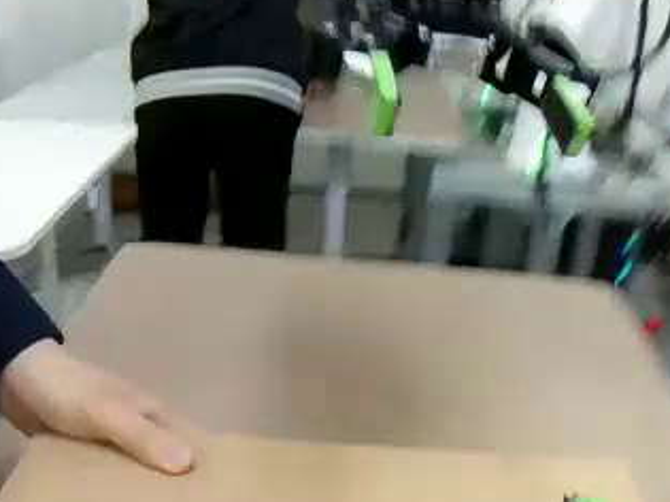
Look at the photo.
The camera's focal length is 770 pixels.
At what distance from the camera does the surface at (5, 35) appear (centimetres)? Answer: 212.4 centimetres
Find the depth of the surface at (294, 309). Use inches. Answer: 30.6 inches
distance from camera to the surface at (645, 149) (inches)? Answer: 73.3 inches
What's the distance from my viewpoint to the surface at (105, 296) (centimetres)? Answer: 77.3 centimetres
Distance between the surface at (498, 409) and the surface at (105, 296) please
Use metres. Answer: 0.410 metres
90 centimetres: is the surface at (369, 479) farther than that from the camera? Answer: No
